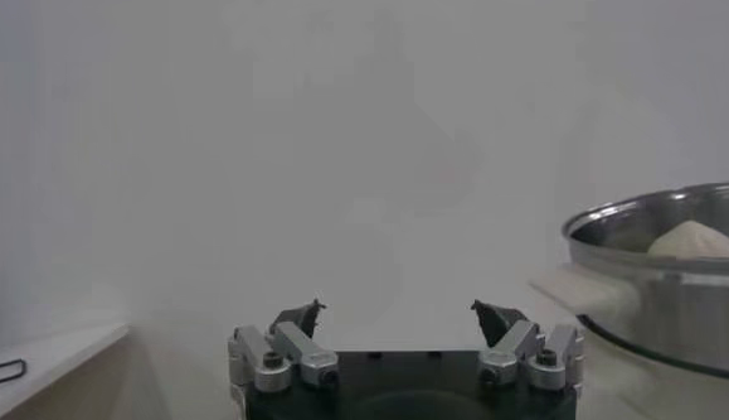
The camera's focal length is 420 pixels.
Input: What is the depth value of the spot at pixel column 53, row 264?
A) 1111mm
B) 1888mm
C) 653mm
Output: C
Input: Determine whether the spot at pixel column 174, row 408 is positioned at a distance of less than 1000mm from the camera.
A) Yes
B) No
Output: A
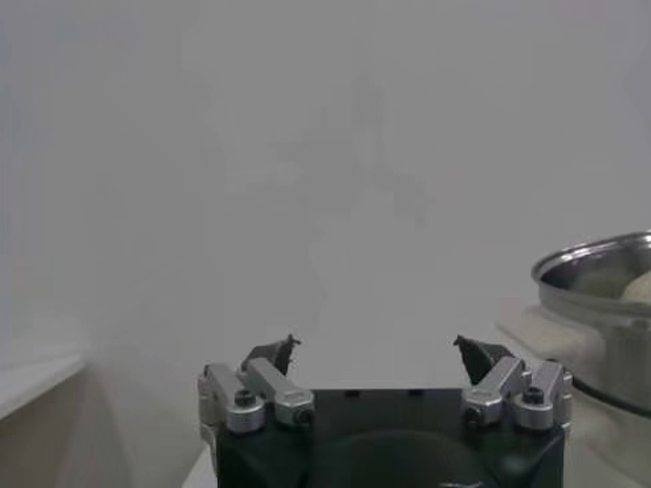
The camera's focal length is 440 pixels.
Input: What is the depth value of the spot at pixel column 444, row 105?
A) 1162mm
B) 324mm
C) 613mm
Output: C
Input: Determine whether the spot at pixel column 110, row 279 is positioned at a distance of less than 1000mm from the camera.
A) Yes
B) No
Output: A
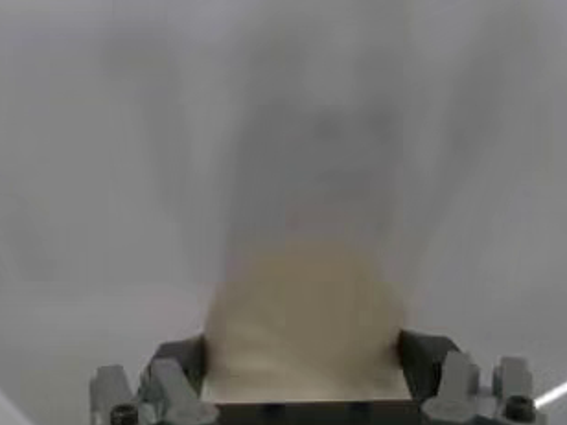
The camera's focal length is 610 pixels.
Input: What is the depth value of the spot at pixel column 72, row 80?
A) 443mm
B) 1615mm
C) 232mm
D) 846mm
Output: C
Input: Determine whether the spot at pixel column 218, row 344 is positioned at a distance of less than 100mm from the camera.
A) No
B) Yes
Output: A
